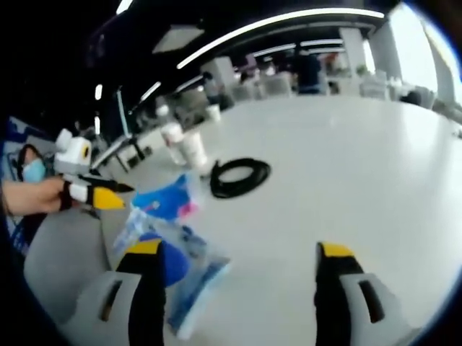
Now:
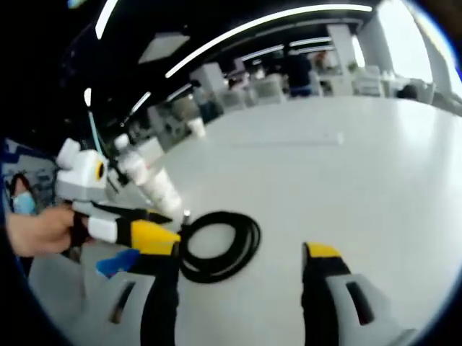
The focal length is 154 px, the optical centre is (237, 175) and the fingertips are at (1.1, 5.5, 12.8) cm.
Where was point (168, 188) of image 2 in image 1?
[200, 149]
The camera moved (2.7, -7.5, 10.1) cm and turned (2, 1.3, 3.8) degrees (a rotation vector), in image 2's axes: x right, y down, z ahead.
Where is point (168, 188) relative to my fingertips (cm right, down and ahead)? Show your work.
Same point in image 1: (200, 149)
Lens distortion: too large to triangulate
Depth by eye ≈ 26.6 cm
Right of the camera ≈ -12.9 cm
Down from the camera ≈ 2.3 cm
Offset = (right, down, depth) - fingertips = (-12.9, 2.3, 26.6) - (1.1, 5.5, 12.8) = (-14.0, -3.2, 13.8) cm
Between the fingers? no
